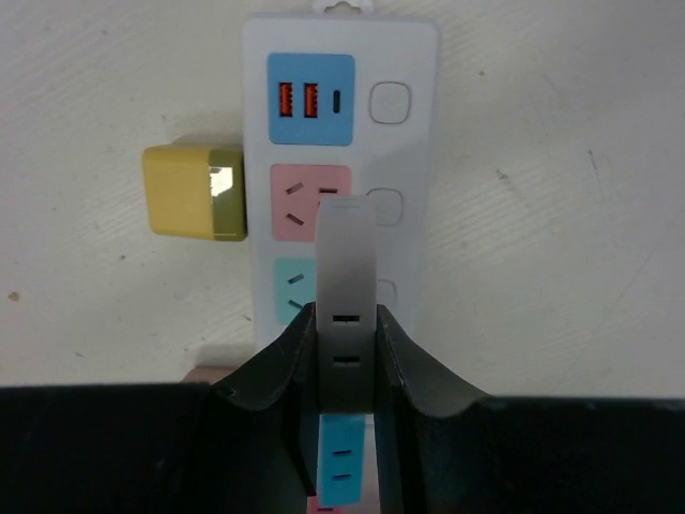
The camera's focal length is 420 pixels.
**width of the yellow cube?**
4.2 cm.

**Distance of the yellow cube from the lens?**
17.6 cm.

